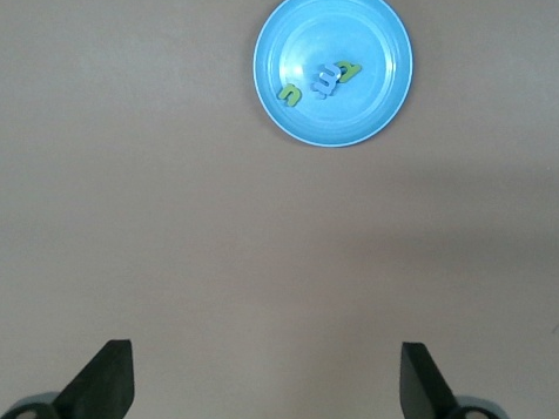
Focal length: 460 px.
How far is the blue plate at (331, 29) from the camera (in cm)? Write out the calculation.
True span ≈ 20.0 cm
Edge pixels: (254, 65), (412, 65)
Span in pixels = 412 − 254 = 158 px
Distance from the camera = focal length × true span ÷ span in pixels = 460 × 20.0 ÷ 158 = 58.2 cm
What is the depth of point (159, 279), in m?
0.660
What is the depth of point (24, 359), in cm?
69.4
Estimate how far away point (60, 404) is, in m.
0.116
